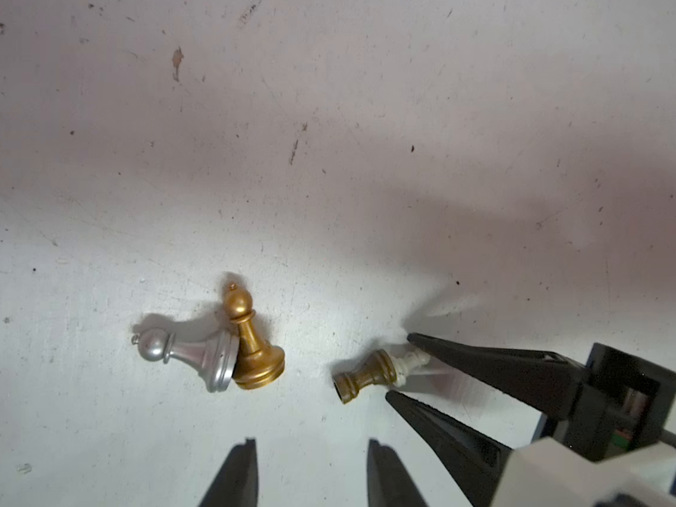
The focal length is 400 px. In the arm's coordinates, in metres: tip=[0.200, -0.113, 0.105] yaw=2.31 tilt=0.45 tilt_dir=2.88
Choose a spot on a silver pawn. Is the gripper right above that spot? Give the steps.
Silver pawn: at (189, 356)
Spot straight below the gripper: (233, 323)
Gap right in the image ≈ -0.019 m
Gap up in the image ≈ -0.012 m
Image right, in the arm's axes = (cos(yaw), sin(yaw)) = (cos(2.31), sin(2.31)) = (-0.674, 0.739)
Image up, in the arm's axes = (-sin(yaw), cos(yaw)) = (-0.739, -0.674)
Move = gap right × image right + gap up × image up = -0.019 × (-0.674, 0.739) + (-0.012) × (-0.739, -0.674) = (0.022, -0.006) m
New position = tip + move = (0.200, -0.113) + (0.022, -0.006) = (0.222, -0.119) m
Length of the move = √(0.022² + (-0.006)²) = 0.023 m
Lined up (within 0.02 m)? 0.023 ≥ 0.02, so no
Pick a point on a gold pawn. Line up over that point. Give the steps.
Gold pawn: at (252, 349)
Spot straight below the gripper: (233, 323)
Gap right in the image ≈ 0.006 m
Gap up in the image ≈ -0.011 m
Image right, in the arm's axes = (cos(yaw), sin(yaw)) = (cos(2.31), sin(2.31)) = (-0.674, 0.739)
Image up, in the arm's axes = (-sin(yaw), cos(yaw)) = (-0.739, -0.674)
Move = gap right × image right + gap up × image up = 0.006 × (-0.674, 0.739) + (-0.011) × (-0.739, -0.674) = (0.004, 0.012) m
New position = tip + move = (0.200, -0.113) + (0.004, 0.012) = (0.204, -0.101) m
Length of the move = √(0.004² + 0.012²) = 0.013 m
Lined up to begin with (within 0.02 m)? 0.013 < 0.02, so yes
